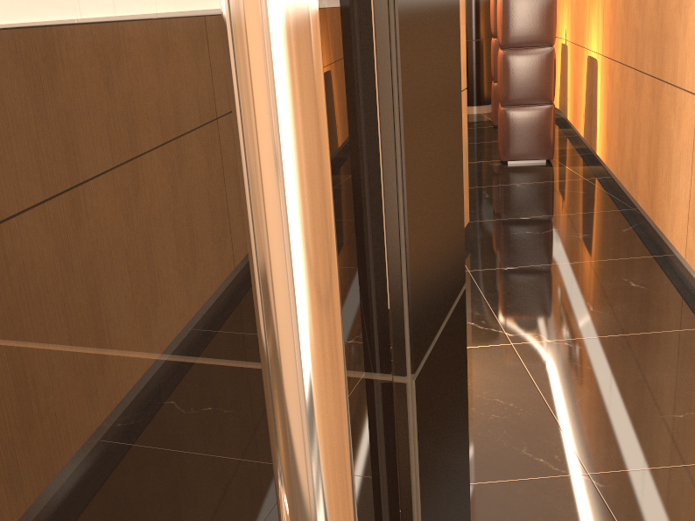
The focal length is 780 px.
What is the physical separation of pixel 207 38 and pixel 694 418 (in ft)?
9.04

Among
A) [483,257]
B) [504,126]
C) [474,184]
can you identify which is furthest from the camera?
[504,126]

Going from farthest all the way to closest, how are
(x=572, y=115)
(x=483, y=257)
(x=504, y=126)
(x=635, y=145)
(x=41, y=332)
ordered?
1. (x=572, y=115)
2. (x=504, y=126)
3. (x=635, y=145)
4. (x=483, y=257)
5. (x=41, y=332)

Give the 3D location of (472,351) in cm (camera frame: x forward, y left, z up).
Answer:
(334, -54, -39)

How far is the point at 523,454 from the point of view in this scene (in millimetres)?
2568

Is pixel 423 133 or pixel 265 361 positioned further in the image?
pixel 423 133

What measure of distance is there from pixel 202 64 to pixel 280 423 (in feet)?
0.59

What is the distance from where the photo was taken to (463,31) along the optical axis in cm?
450

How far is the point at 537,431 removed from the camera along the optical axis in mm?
2696

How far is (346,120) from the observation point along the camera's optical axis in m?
0.73

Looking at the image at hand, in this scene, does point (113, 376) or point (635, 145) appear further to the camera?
point (635, 145)

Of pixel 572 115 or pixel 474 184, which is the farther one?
pixel 572 115

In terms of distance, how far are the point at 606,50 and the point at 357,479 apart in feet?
19.8

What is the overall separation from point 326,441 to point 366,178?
2.15 feet

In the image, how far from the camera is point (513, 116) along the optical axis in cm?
683

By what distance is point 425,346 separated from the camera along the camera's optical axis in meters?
1.17

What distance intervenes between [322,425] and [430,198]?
96 cm

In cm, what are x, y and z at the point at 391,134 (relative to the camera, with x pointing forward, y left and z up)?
(100, -6, 16)

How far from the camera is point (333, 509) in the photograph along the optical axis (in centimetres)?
23

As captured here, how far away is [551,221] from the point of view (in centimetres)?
518

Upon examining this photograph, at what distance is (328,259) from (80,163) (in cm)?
8

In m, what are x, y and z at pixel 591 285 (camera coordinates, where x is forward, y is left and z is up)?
(4.00, -1.26, -0.13)

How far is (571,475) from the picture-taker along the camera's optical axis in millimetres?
2436
